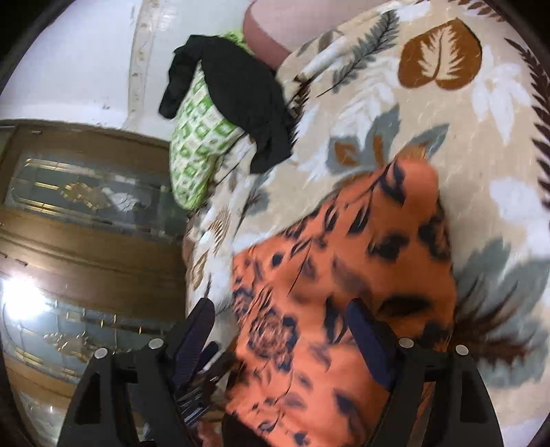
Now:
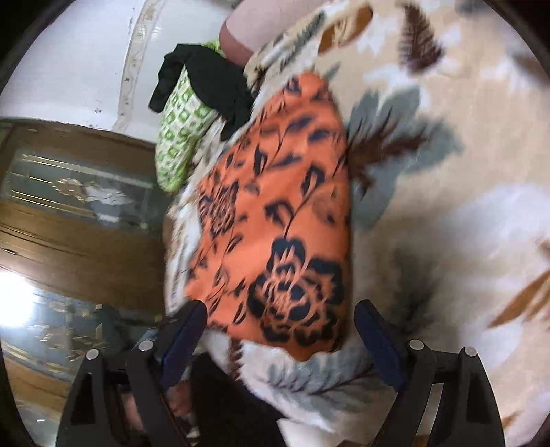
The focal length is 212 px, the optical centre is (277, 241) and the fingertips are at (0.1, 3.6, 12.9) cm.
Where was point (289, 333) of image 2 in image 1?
out of view
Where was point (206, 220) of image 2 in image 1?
[244, 320]
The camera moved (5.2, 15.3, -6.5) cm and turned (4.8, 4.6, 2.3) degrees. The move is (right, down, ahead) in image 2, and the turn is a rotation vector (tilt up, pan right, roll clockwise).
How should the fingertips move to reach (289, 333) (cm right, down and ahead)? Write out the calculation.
Match in image 1: out of view, so can't triangulate
Estimated depth ~ 12.9 cm
Right of the camera ~ 0.8 cm
Down from the camera ~ 6.0 cm
Offset = (right, down, depth) - fingertips = (0.8, 6.0, 12.9) - (0.1, 3.6, 12.9) = (0.7, 2.4, 0.0) cm
If I closed now, would that point be between the fingertips? no
